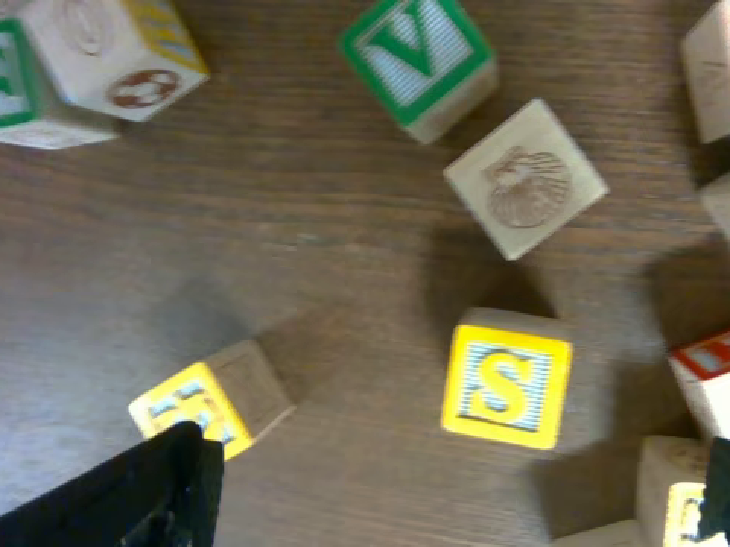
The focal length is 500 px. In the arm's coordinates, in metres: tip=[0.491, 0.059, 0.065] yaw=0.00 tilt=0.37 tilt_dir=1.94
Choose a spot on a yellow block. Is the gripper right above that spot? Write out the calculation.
Yellow block: at (508, 365)
Where the gripper would land: (459, 385)
Offset right in the image ~ 0.013 m
Offset up in the image ~ 0.007 m
Image right, in the arm's axes = (cos(yaw), sin(yaw)) = (cos(0.00), sin(0.00)) = (1.000, 0.000)
Image up, in the arm's axes = (-sin(yaw), cos(yaw)) = (0.000, 1.000)
Move = offset right * image right + offset up * image up = 0.013 * (1.000, 0.000) + 0.007 * (0.000, 1.000) = (0.013, 0.007) m
Target = tip + move = (0.491, 0.059) + (0.013, 0.007) = (0.504, 0.066) m
Length of the move = sqrt(0.013**2 + 0.007**2) = 0.015 m
Lined up (within 0.02 m)? 0.015 < 0.02, so yes
